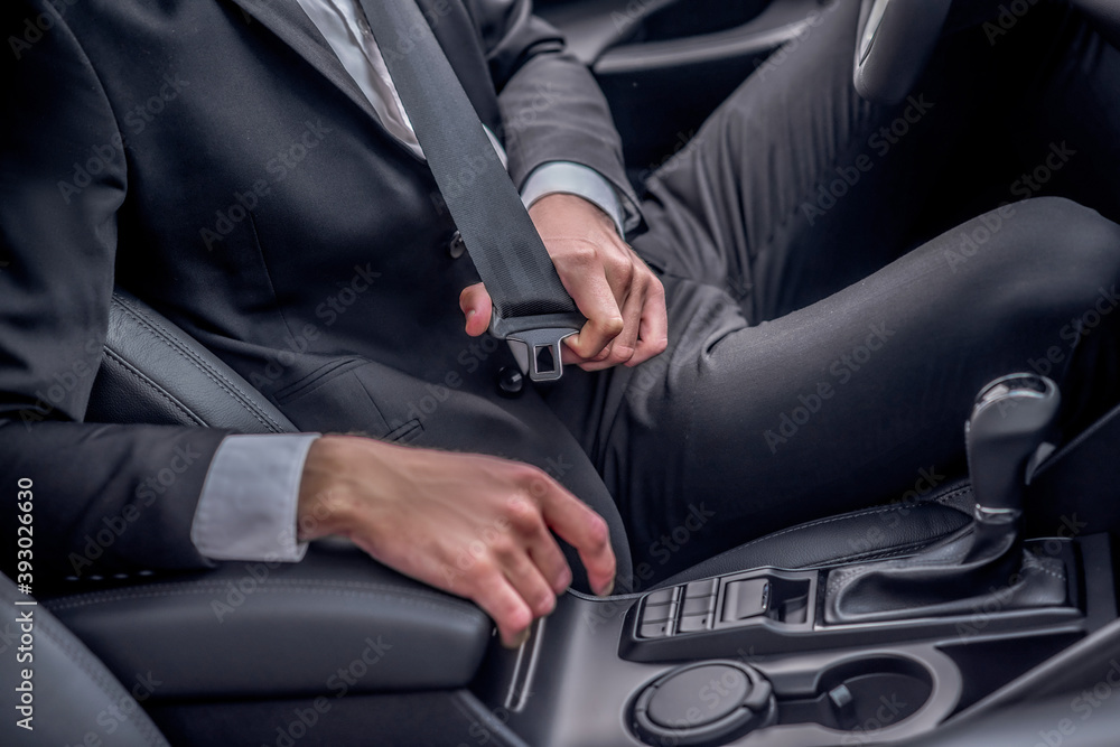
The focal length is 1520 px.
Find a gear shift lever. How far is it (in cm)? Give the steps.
Location: (991, 528)
Edge pixels: (906, 617), (1058, 395)
Apparent span = √((1058 − 906)² + (617 − 395)²) = 269 px
Real span ≈ 15.0 cm
Depth = focal length × real span / apparent span = 1520 × 15.0 / 269 = 84.8 cm
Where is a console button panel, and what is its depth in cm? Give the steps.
Location: (722, 605)
Edge pixels: (637, 616), (810, 591)
Apparent span = √((810 − 637)² + (616 − 591)²) = 175 px
Real span ≈ 10.4 cm
Depth = focal length × real span / apparent span = 1520 × 10.4 / 175 = 90.3 cm
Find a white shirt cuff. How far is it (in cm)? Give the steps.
Location: (252, 498)
Edge pixels: (227, 559), (279, 435)
Apparent span = √((279 − 227)² + (559 − 435)²) = 134 px
Real span ≈ 7.6 cm
Depth = focal length × real span / apparent span = 1520 × 7.6 / 134 = 86.2 cm
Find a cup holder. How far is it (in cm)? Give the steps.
Location: (864, 694)
Edge pixels: (781, 713), (932, 679)
Apparent span = √((932 − 781)² + (713 − 679)²) = 155 px
Real span ≈ 8.6 cm
Depth = focal length × real span / apparent span = 1520 × 8.6 / 155 = 84.3 cm
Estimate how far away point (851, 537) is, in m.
0.968
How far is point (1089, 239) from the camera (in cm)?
93.4
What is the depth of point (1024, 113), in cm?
114.4
